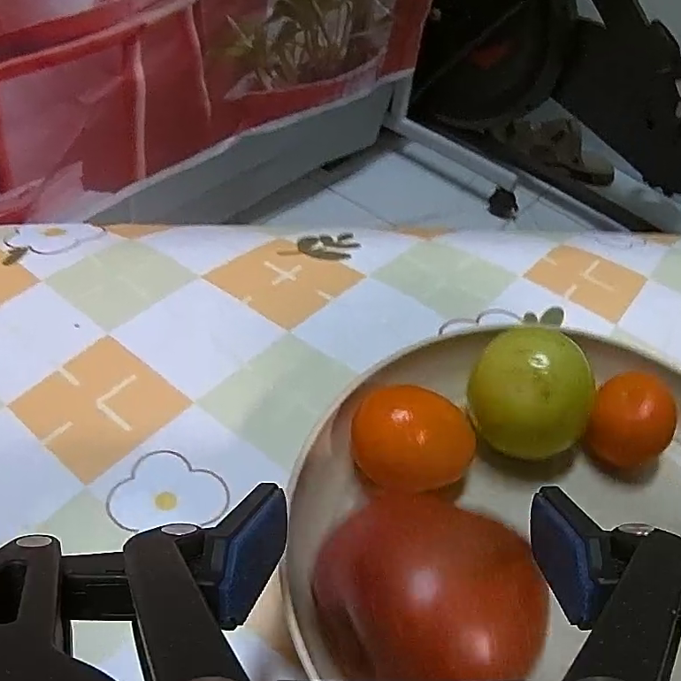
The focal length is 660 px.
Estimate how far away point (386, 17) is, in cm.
101.3
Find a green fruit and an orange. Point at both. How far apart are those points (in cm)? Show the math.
Green fruit: at (533, 381), depth ≈ 23.3 cm
Orange: at (410, 438), depth ≈ 21.4 cm
Gap in the image plane ≈ 4.7 cm
Depth gap = 23.3 - 21.4 = 1.9 cm
Total distance = sqrt(gap in the image plane^2 + depth gap^2) = sqrt(4.7^2 + 1.9^2) = 5.1 cm
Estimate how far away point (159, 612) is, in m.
0.08
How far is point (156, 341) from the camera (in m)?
0.27
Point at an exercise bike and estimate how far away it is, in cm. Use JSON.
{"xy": [508, 46], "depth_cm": 114.2}
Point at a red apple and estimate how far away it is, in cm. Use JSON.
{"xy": [425, 589], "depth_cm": 15.1}
